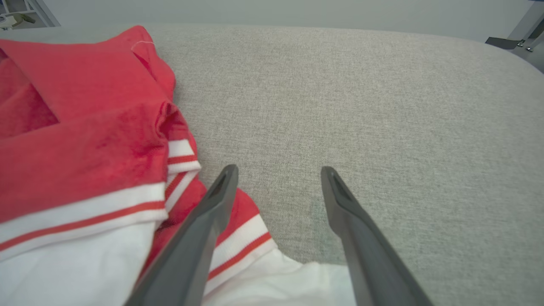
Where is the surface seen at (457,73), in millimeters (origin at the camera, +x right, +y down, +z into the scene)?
(191, -81, 206)

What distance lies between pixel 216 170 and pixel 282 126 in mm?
59

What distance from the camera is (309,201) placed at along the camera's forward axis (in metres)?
0.123

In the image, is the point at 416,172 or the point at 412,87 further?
the point at 412,87

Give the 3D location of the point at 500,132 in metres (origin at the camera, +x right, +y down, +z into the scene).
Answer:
(0.181, -0.016, 0.157)

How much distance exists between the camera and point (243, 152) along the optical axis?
0.143 m

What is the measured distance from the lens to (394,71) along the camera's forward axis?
0.204 meters

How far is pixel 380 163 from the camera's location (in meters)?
0.138

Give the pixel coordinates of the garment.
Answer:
(84,140)

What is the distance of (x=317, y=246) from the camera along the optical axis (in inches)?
4.29

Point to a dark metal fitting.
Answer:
[514,45]

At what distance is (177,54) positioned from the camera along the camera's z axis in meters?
0.226

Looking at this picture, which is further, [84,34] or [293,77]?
[84,34]

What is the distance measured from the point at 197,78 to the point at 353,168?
0.524ft

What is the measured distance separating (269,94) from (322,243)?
124 millimetres

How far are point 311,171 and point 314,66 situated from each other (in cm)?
12.6

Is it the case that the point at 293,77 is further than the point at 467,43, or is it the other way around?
the point at 467,43

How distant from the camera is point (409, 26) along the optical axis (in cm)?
42.4

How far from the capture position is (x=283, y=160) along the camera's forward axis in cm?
14.0
